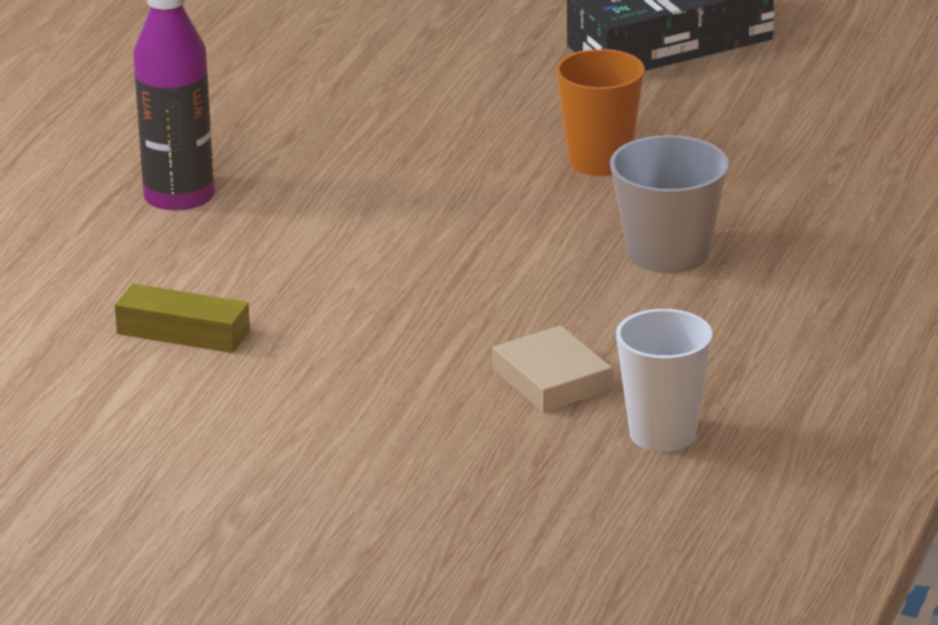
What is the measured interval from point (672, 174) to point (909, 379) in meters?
0.288

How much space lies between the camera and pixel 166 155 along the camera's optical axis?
295.3cm

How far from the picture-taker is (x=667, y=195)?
9.274 feet

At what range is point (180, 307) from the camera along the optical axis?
110.02 inches

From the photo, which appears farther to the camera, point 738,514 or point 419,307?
point 419,307

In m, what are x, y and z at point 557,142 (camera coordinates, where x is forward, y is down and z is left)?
(3.068, -0.141, -0.073)

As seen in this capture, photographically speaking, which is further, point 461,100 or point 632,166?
point 461,100

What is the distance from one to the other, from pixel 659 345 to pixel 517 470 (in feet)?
0.457

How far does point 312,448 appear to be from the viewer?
8.751ft

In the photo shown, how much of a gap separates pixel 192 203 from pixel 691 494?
0.573m

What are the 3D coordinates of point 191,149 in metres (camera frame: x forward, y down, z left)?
(2.954, -0.130, 0.222)

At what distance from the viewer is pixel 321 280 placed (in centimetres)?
287.6

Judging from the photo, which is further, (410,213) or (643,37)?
(643,37)

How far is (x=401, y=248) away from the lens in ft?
9.573

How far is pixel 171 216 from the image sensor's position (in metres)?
2.970

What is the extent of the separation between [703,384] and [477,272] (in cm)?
29.9

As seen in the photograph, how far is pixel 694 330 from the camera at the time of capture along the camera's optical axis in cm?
265.4
